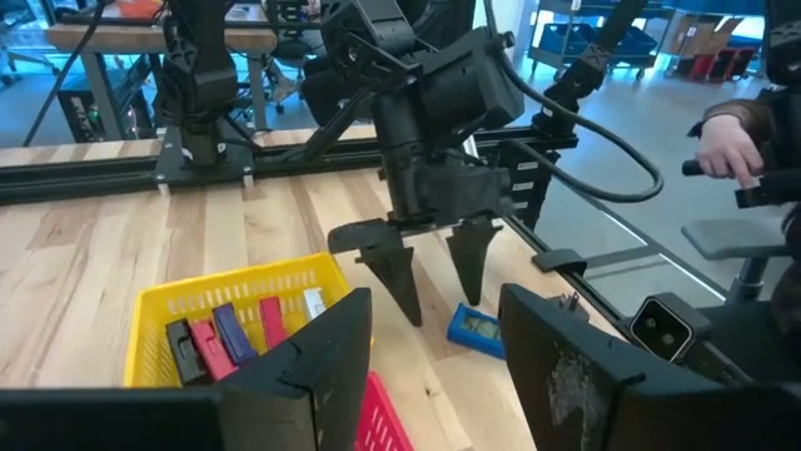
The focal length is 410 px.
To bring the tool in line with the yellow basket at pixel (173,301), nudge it left.
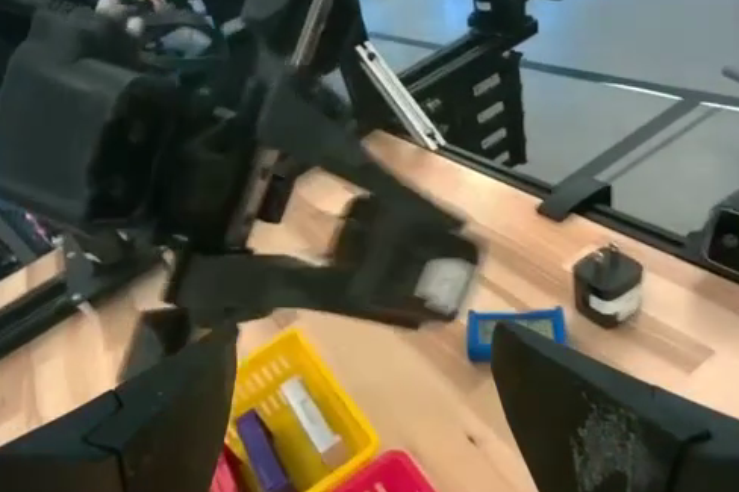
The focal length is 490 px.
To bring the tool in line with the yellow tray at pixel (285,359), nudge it left.
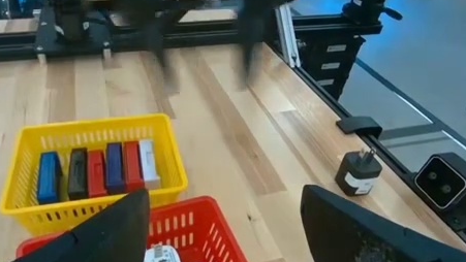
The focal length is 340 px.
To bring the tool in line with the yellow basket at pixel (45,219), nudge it left.
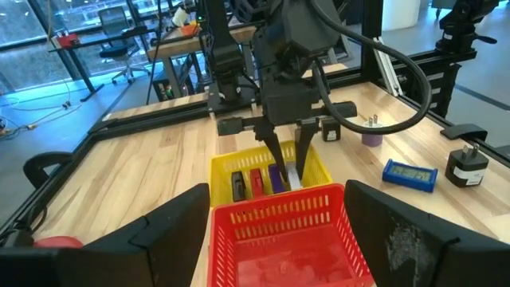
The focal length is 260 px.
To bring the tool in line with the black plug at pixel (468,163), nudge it right.
